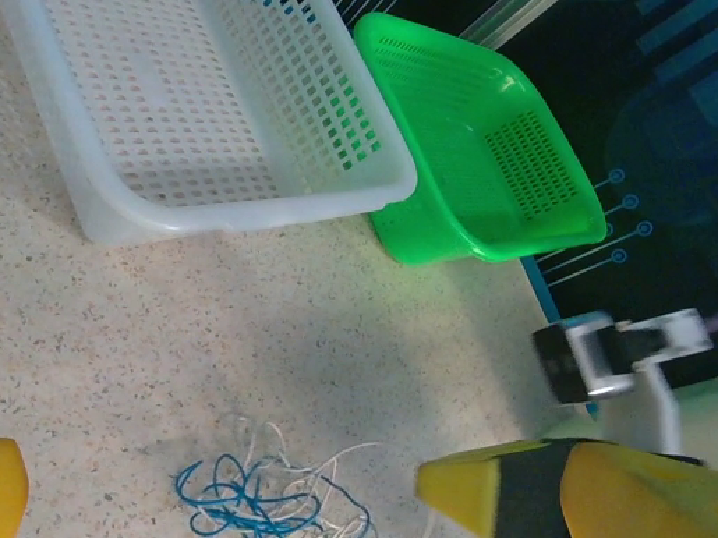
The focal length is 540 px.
| finger-to-white basket @ x=208, y=98 gap | 417 mm |
